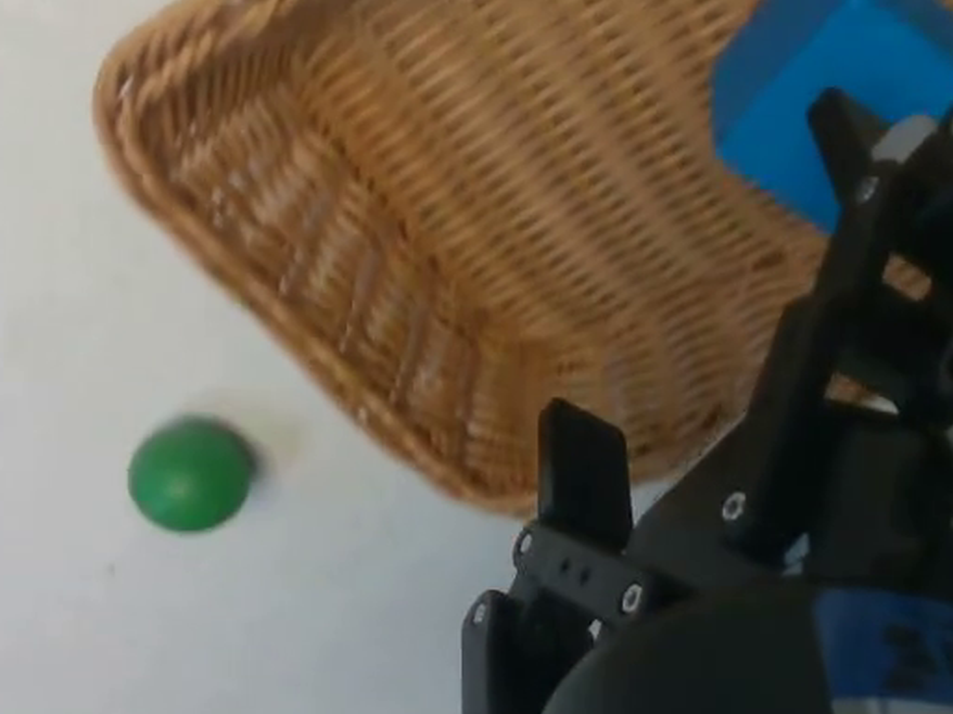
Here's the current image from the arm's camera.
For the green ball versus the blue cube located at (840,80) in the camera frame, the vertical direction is down.
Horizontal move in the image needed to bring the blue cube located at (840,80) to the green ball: left.
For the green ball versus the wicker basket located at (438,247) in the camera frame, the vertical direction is down.
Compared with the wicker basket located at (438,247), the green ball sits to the left in the photo.
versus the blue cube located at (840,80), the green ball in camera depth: farther
